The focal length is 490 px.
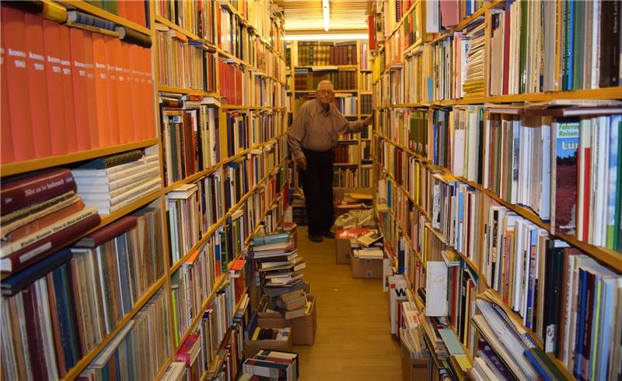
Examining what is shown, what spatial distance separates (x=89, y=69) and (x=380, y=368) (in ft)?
8.28

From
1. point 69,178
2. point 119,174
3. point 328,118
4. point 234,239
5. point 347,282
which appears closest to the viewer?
point 69,178

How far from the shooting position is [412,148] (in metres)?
3.20

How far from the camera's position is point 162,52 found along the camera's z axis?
172 centimetres

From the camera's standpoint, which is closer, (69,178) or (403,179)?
(69,178)

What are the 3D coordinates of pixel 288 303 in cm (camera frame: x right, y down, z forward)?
(-15, 76, 329)

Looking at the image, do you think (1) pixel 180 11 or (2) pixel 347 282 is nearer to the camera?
(1) pixel 180 11

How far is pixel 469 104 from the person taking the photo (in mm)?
1929

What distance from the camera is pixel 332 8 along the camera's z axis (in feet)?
19.9

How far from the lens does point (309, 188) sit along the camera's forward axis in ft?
19.0

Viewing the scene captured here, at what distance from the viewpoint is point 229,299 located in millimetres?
2719

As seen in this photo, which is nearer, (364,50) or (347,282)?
(347,282)

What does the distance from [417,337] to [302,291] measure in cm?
97

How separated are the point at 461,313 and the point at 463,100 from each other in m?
0.88

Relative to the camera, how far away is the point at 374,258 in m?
4.55

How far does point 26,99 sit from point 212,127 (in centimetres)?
144

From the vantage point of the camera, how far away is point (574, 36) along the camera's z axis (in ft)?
3.42

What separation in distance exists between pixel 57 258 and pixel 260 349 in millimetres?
2189

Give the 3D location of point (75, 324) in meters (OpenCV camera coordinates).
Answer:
(-0.53, 0.30, 1.09)

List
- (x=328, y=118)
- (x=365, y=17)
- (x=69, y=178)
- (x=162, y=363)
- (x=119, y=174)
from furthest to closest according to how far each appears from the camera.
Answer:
(x=365, y=17), (x=328, y=118), (x=162, y=363), (x=119, y=174), (x=69, y=178)

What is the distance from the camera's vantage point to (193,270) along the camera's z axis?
2072mm

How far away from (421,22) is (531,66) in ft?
5.26

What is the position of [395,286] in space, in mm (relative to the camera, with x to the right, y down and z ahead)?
(576, 658, 3340)
